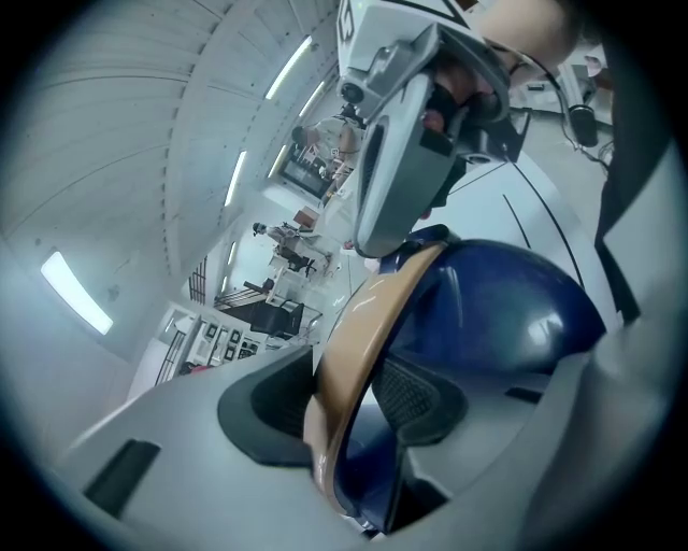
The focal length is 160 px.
**Question:** What is the depth value of pixel (243, 189)?
A. 4.1 meters
B. 7.5 meters
C. 24.7 meters
D. 13.6 meters
**Answer:** A

**Question:** Which has the lower depth value, pixel (317, 318) or pixel (329, 225)?
A. pixel (329, 225)
B. pixel (317, 318)
**Answer:** A

**Question:** What's the depth of pixel (201, 205) in this frame?
A. 3.8 meters
B. 2.5 meters
**Answer:** B

**Question:** Say which is nearer to the lens: pixel (197, 259) or pixel (260, 216).
A. pixel (197, 259)
B. pixel (260, 216)
**Answer:** A

**Question:** What distance is pixel (200, 338) from the camera at?
A. 5.3 meters
B. 10.3 meters
**Answer:** A

